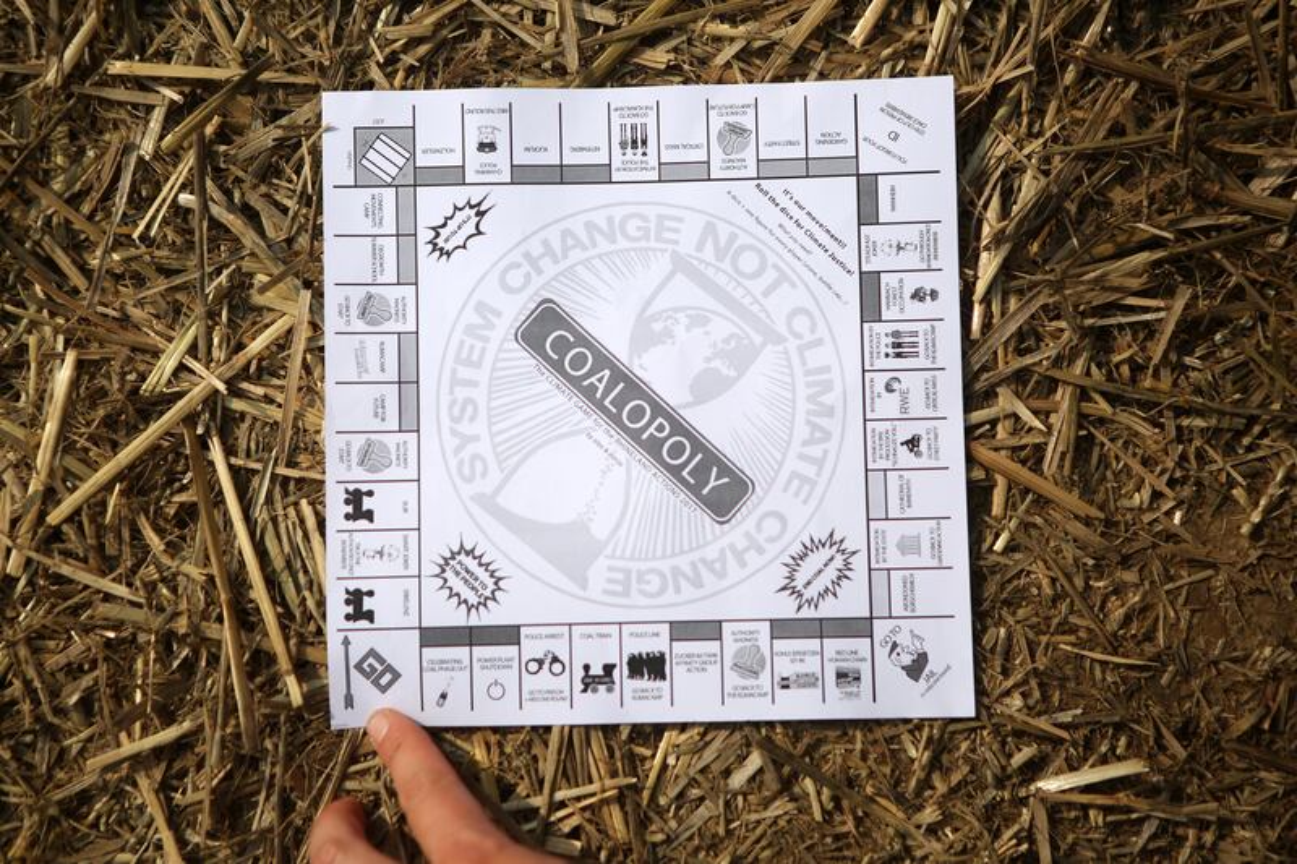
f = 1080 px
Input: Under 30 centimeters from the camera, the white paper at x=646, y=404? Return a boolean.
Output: False
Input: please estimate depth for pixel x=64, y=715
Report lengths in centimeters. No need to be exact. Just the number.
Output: 35
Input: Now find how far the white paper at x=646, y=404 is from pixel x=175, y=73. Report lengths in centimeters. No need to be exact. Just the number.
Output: 19
